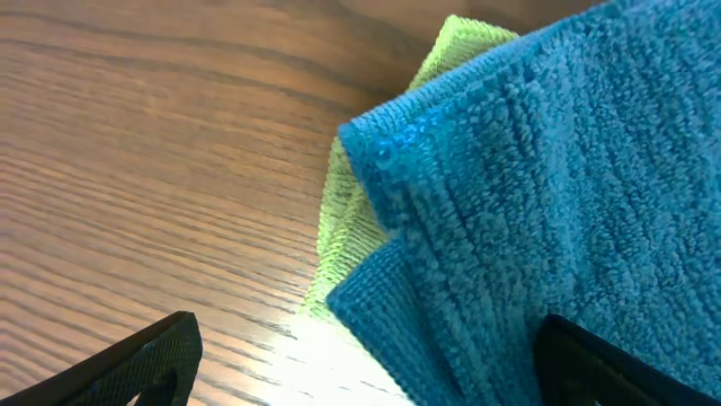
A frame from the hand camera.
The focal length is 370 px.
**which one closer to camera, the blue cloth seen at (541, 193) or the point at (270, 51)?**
The blue cloth seen at (541, 193).

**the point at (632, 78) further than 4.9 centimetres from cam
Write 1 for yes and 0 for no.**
1

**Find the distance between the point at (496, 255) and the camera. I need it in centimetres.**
9.1 centimetres.

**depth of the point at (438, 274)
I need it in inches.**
3.4 inches.

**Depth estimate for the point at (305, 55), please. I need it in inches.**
6.6 inches.

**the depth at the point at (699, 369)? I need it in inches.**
4.1 inches.

